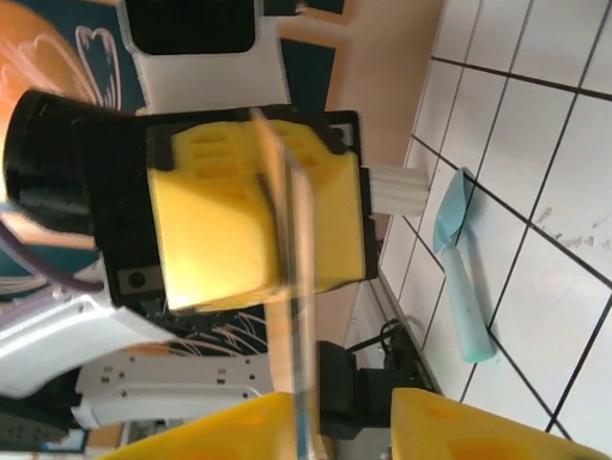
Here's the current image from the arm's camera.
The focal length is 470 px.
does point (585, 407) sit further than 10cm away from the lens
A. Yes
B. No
A.
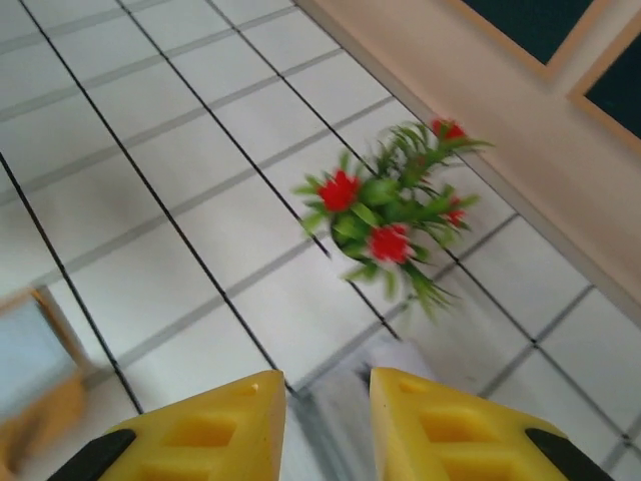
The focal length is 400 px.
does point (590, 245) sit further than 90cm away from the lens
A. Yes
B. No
B.
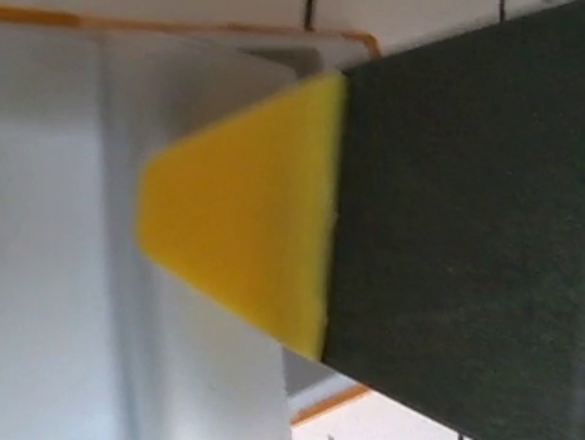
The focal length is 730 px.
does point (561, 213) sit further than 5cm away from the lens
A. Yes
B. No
A.
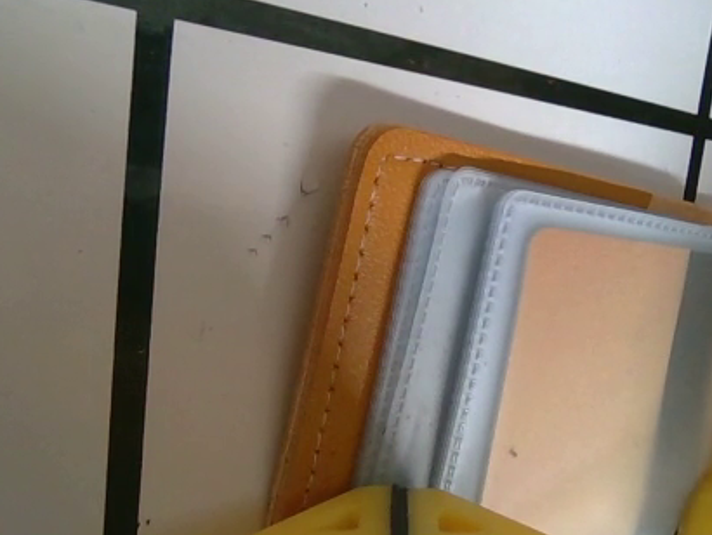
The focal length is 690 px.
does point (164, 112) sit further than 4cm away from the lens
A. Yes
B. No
A.
